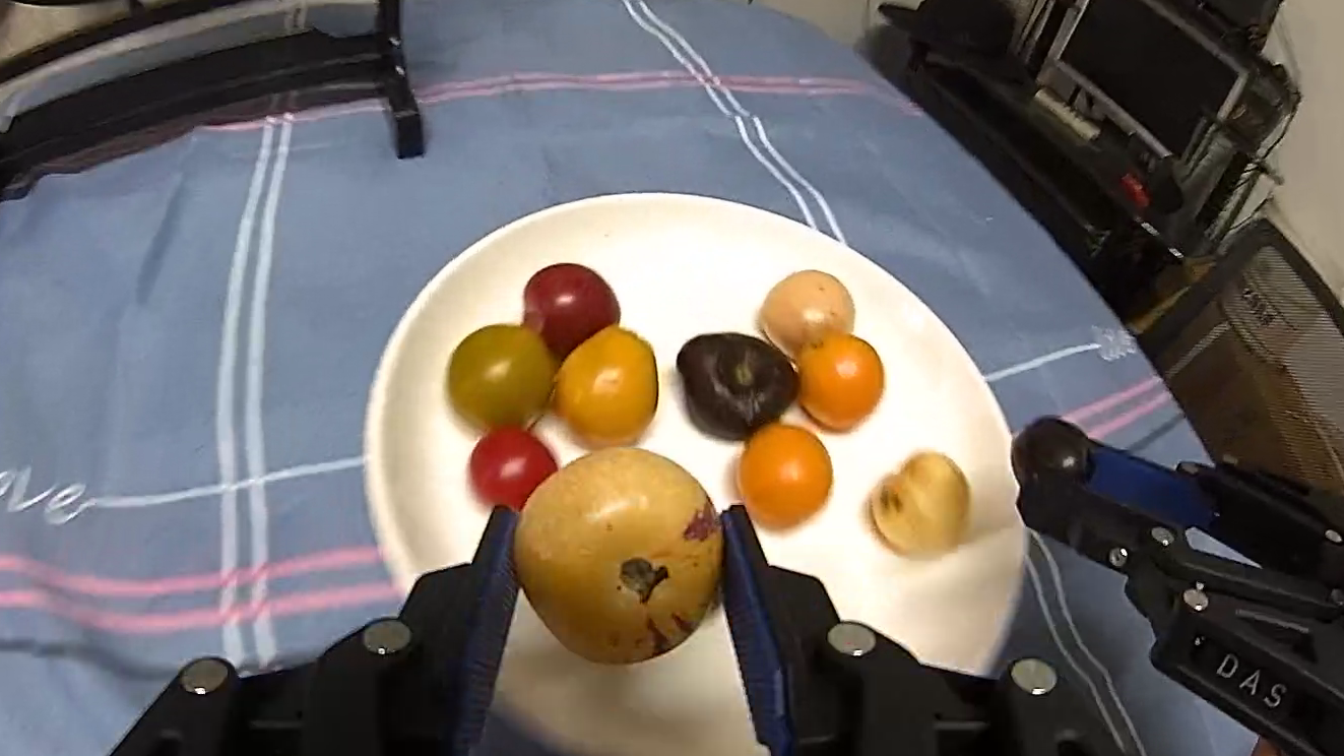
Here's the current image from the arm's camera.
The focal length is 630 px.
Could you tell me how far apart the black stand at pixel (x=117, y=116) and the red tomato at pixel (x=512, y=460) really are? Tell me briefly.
I'd say 364 mm.
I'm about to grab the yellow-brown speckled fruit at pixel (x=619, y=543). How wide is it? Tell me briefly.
40 mm
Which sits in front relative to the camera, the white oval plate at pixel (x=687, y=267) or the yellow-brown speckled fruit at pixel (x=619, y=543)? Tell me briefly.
It's the yellow-brown speckled fruit.
